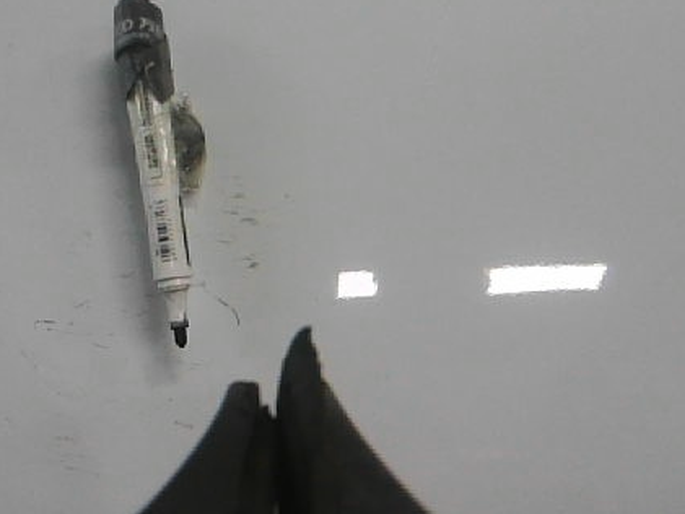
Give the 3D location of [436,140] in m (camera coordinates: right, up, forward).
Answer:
(0.039, 0.049, 0.339)

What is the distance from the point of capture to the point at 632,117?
1.138 feet

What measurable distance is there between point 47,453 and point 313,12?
8.35 inches

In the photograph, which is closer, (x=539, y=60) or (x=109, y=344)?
(x=109, y=344)

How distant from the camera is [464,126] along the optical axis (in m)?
0.340

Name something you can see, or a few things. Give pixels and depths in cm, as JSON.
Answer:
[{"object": "black-capped white marker", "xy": [155, 179], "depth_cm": 30.2}, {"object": "whiteboard", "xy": [575, 98], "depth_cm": 34.5}]

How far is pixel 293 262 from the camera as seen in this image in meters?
0.328

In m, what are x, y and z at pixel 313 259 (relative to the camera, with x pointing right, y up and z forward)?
(-0.012, -0.001, 0.329)

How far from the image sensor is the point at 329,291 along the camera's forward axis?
0.327 metres

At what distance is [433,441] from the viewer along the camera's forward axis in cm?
32.1

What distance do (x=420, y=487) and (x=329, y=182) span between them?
12.8 centimetres

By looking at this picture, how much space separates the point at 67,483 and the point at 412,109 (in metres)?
0.207

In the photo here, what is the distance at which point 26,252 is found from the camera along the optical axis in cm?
31.9

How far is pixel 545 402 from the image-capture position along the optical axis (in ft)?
1.077

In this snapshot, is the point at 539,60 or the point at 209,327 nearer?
the point at 209,327

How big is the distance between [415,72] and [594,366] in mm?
142

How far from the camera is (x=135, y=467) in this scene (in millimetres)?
311
